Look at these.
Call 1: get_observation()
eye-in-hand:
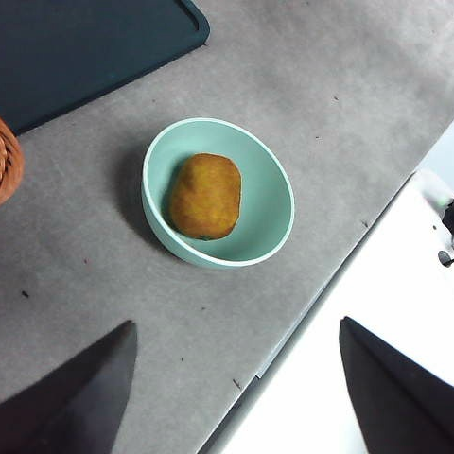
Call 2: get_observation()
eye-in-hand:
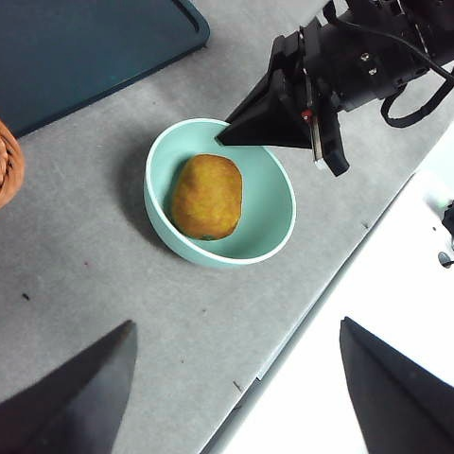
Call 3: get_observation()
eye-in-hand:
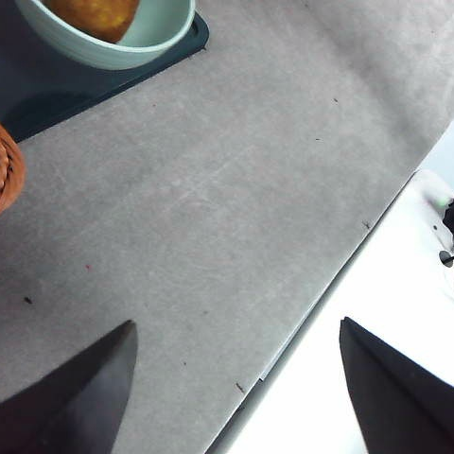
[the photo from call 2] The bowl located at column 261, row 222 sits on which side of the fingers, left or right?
Right.
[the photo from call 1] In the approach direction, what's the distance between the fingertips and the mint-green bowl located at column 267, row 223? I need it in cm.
~21.9 cm.
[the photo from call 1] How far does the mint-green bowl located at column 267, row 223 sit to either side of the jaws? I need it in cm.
Right 2.1 cm.
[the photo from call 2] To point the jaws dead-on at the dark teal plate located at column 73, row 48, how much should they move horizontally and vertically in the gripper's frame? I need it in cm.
Left 14.1 cm, up 8.5 cm.
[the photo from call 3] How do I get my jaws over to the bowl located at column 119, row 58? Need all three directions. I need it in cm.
Left 8.2 cm, up 7.6 cm, forward 20.6 cm.
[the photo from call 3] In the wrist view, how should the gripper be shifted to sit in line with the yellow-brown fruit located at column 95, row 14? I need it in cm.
Left 10.2 cm, up 10.5 cm.
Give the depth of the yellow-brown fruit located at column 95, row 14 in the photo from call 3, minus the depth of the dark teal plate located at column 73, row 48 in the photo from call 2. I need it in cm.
-6.0 cm.
